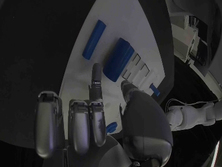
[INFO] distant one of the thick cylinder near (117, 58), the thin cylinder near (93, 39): thick cylinder
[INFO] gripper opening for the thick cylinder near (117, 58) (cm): 3
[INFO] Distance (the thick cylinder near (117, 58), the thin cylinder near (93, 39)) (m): 0.05
